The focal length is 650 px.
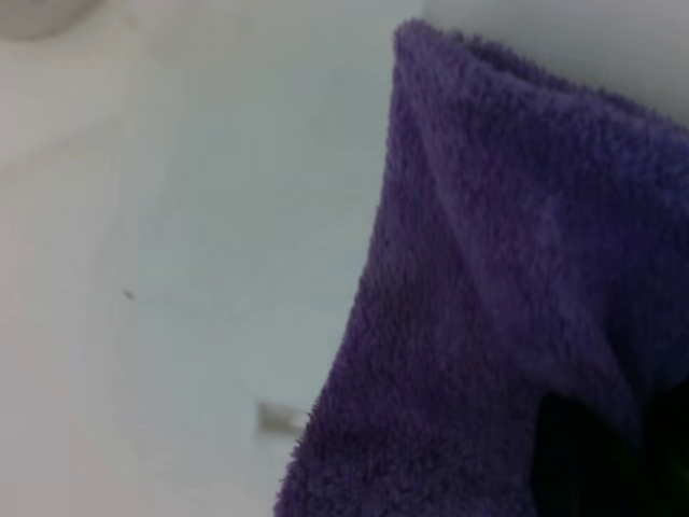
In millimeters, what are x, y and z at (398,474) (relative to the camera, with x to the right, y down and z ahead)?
(12, 40, 126)

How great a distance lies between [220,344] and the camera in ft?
0.49

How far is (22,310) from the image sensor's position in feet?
0.54

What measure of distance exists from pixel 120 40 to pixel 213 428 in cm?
9.1

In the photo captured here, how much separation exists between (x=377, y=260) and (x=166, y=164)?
55 mm

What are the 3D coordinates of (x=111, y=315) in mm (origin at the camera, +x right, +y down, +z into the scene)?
(-54, 12, 157)

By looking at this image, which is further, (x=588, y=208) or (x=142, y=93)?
(x=142, y=93)

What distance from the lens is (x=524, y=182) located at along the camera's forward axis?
0.12m

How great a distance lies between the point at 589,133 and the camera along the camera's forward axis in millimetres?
111

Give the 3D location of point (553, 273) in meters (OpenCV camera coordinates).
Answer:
(0.037, 0.002, 0.114)

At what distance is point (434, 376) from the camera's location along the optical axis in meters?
0.13

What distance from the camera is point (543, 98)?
11.4 centimetres

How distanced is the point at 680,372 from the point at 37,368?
5.64 inches

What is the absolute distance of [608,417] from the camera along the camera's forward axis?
4.40 inches

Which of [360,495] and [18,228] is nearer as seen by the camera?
[360,495]

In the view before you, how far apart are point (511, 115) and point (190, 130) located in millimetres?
71

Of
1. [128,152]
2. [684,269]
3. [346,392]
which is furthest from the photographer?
[128,152]

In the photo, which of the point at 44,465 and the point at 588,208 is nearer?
the point at 588,208

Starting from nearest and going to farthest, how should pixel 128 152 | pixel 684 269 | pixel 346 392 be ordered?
1. pixel 684 269
2. pixel 346 392
3. pixel 128 152

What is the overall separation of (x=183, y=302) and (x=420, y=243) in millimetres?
59

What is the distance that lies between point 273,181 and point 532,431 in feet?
0.24

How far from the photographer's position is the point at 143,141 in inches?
5.92

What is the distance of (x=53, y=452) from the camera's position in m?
0.17
